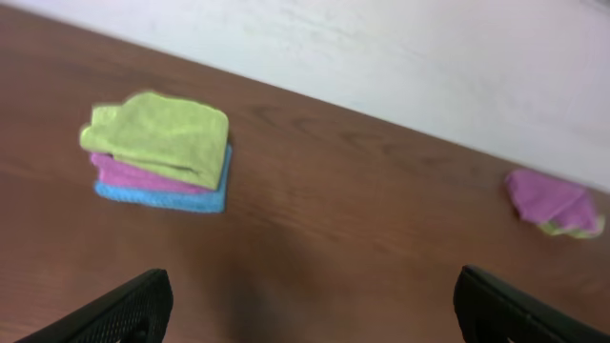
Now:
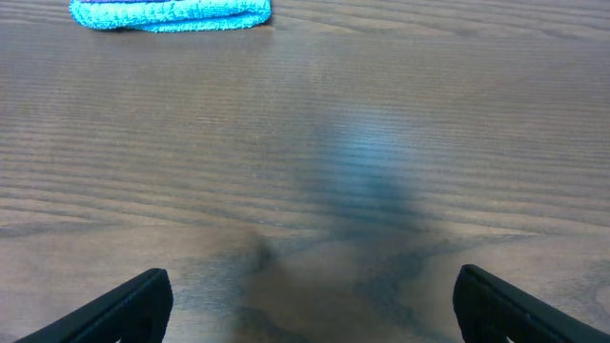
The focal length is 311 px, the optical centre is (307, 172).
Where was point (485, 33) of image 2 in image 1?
[342, 240]
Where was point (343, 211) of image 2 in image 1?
out of view
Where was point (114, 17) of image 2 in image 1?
[124, 197]
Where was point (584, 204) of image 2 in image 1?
out of view
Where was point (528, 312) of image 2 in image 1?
on the gripper
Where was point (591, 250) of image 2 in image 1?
out of view
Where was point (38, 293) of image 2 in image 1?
out of view
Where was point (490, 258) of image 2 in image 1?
out of view
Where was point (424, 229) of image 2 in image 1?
out of view
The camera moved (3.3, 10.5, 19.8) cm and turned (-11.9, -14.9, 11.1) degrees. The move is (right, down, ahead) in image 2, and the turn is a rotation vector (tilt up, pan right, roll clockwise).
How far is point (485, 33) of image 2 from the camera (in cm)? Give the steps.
Same point in image 1: (342, 240)
Lens distortion: small
With the camera's turn undone = (342, 240) rotated by (11.9, 14.9, -11.1) degrees = (433, 160)
Shift in y = 160 - 33 = 127 px
Pixels from centre = 160 - 172 = -12 px
Depth = (focal length * move down - pixels from centre * move ahead) / shift = (311 * 10.5 - (-12) * 19.8) / 127 = (3265.5 - (-237.6)) / 127 = 3503.1 / 127 = 27.6 cm
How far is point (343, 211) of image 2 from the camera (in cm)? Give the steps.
Same point in image 1: out of view, so can't triangulate
Depth by eye ≈ 19.0 cm
